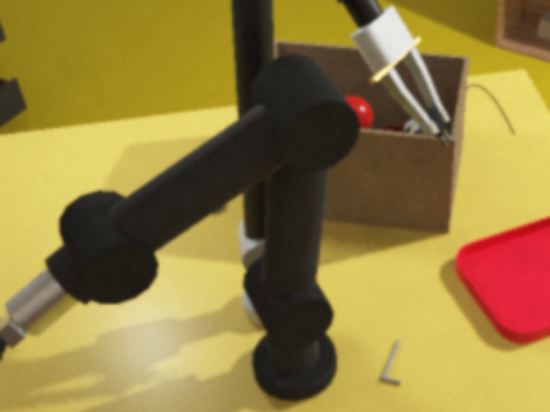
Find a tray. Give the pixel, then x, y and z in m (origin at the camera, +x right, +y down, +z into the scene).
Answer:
[549, 276], at (0.483, 0.124, 1.552)

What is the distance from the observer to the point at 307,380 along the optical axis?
1396 mm

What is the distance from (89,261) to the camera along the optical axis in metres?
1.138

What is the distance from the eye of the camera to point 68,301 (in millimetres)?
1187

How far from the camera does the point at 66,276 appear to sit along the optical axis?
3.834ft

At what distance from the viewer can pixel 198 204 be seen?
1.147m

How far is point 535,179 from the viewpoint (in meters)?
1.752

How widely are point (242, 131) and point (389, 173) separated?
531 mm

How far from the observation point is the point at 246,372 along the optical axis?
1.462 m

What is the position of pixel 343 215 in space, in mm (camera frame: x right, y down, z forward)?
(129, 18, 1693)

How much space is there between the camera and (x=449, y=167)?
5.096 feet

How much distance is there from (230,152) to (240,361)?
1.568 feet

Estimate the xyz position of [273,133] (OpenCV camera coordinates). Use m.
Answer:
(-0.002, -0.088, 1.111)
